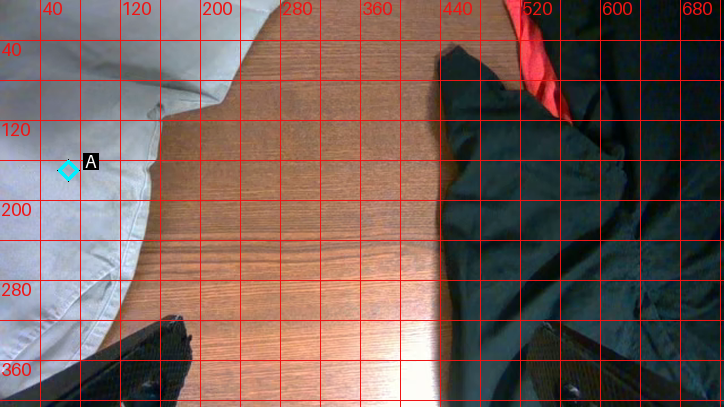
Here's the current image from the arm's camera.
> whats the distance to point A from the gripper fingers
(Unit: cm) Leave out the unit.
36.5
